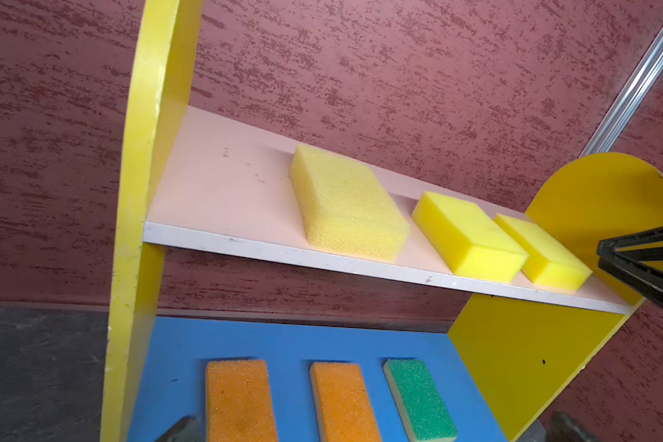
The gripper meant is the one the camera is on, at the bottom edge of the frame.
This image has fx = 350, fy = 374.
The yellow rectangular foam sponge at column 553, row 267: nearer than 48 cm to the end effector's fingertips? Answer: Yes.
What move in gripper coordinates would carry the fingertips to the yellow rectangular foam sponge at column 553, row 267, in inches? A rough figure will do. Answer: The gripper should go 7 in right, 3 in down and 9 in forward.
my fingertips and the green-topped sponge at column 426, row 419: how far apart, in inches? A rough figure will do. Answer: That's about 17 in.
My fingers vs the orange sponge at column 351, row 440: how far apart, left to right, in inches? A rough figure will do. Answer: Should be 1 in left.
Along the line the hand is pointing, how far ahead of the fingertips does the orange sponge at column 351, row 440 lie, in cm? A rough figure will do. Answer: About 20 cm along the axis.
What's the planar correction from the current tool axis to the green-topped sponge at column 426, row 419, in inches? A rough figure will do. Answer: Aligning the claw with the green-topped sponge at column 426, row 419 in the gripper's own frame takes 3 in right and 13 in down.
